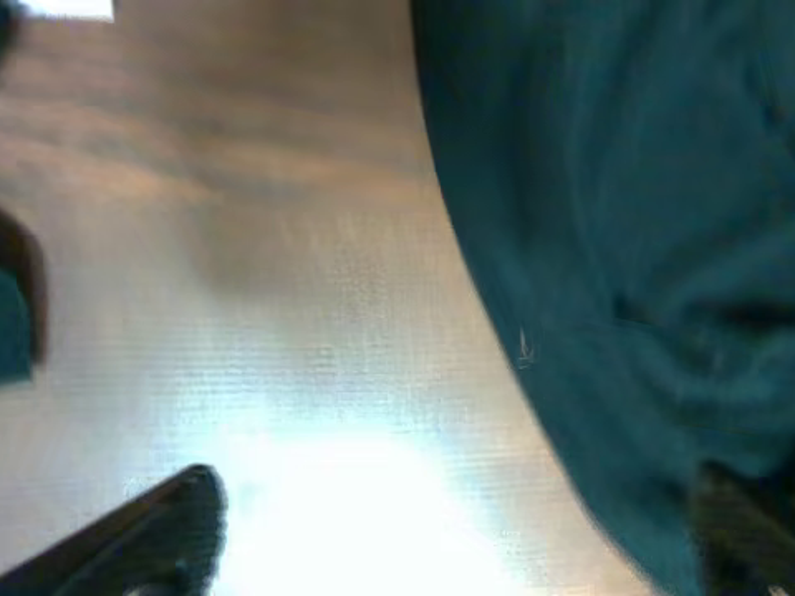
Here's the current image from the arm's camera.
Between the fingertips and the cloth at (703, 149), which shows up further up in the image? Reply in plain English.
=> The cloth at (703, 149) is further up in the image.
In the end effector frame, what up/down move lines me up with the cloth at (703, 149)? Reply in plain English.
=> The up/down move of the end effector in its own frame that lines it up with the cloth at (703, 149) is 1.0 inches up.
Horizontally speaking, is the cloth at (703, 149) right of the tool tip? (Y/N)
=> Y
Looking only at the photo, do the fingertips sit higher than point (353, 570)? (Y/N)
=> Y.
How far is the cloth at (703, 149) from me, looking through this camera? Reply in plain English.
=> The range from the camera to the cloth at (703, 149) is 9.5 inches.
